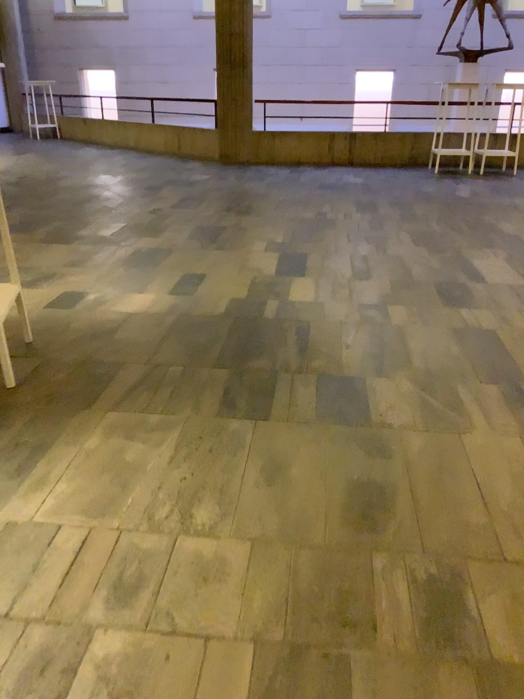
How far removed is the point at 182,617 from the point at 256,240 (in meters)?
3.54

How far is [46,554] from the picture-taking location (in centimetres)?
149

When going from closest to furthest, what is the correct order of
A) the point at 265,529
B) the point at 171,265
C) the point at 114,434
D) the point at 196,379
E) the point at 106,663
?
1. the point at 106,663
2. the point at 265,529
3. the point at 114,434
4. the point at 196,379
5. the point at 171,265

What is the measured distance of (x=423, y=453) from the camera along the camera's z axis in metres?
1.92

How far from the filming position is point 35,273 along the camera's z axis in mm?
3654

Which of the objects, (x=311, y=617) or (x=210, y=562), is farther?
(x=210, y=562)

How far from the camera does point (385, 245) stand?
448 cm

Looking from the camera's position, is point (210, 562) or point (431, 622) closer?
point (431, 622)

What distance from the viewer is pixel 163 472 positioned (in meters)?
1.82

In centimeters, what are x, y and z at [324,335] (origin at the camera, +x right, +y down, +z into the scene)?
(31, -3, 282)

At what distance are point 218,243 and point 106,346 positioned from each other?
1.98 metres

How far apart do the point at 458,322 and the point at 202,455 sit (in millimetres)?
1719

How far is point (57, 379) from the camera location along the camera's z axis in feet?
7.78

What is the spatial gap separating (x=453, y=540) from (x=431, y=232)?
3.81 metres

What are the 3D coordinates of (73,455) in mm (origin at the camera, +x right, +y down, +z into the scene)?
(-611, 372, 1892)

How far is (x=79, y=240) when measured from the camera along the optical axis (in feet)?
14.5

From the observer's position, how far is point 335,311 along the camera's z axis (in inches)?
123

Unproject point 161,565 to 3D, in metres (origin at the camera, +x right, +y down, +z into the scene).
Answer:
(-0.25, 0.56, 1.46)

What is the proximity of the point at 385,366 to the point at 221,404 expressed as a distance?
30.2 inches

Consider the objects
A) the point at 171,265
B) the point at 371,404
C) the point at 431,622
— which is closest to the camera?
the point at 431,622

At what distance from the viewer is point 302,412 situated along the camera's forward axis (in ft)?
7.09

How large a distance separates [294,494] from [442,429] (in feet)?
2.16

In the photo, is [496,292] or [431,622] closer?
[431,622]
